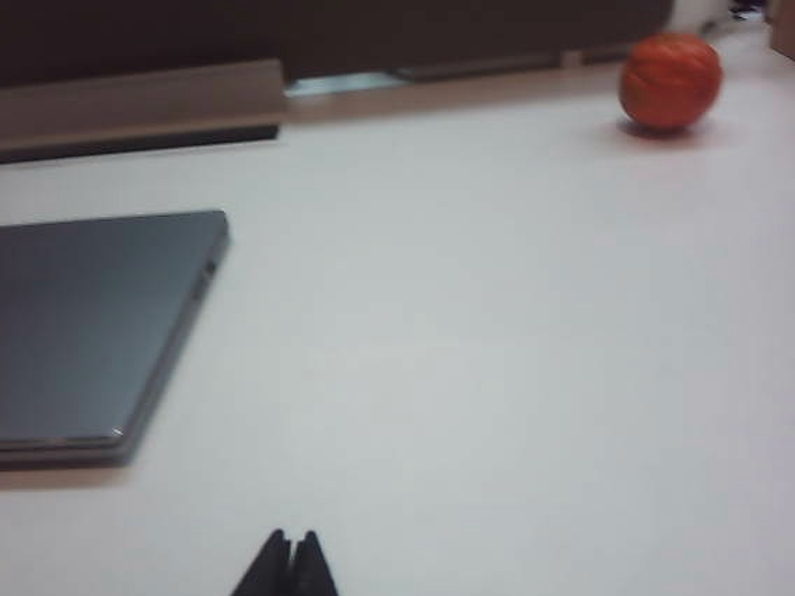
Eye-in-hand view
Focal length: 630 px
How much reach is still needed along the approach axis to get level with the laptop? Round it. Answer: ~24 cm.
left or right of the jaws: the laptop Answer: Left.
